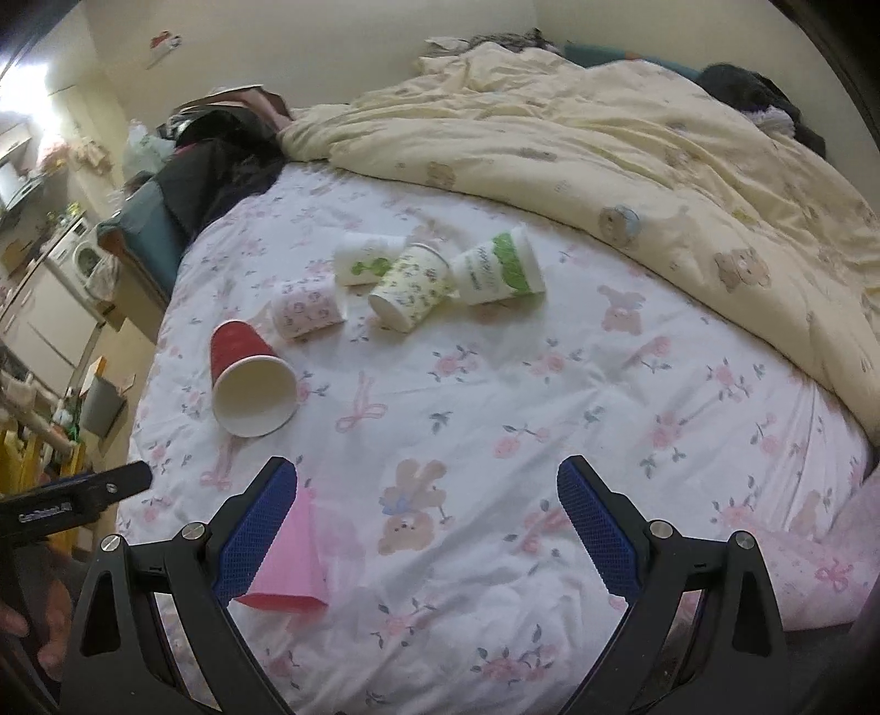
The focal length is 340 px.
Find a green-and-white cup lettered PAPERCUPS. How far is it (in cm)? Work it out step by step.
Pixel: (499, 269)
Edges: (484, 242), (506, 297)
Size in the image = √((506 - 484)² + (297 - 242)²) = 59 px
Real size ≈ 5.6 cm
Depth = focal length · real size / size in the image = 340 · 5.6 / 59 = 32.3 cm
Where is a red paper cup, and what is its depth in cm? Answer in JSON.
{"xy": [254, 385], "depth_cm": 28.1}
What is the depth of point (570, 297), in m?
0.32
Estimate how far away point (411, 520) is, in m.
0.23
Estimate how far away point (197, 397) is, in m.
0.35
